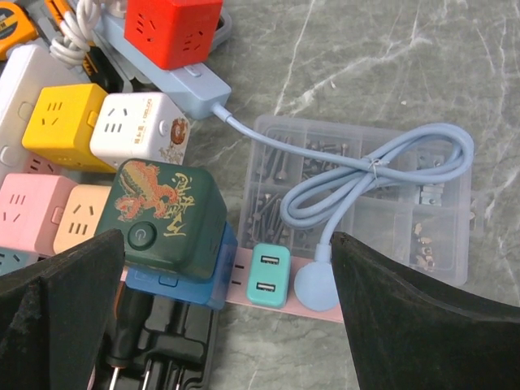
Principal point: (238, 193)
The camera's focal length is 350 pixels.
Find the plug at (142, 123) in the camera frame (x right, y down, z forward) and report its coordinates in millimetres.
(-73, -53, 268)
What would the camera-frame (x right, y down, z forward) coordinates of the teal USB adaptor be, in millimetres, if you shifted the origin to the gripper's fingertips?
(28, 26, 90)
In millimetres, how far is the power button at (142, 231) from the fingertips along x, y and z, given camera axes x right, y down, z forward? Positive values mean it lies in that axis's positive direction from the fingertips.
(-45, 2, 37)
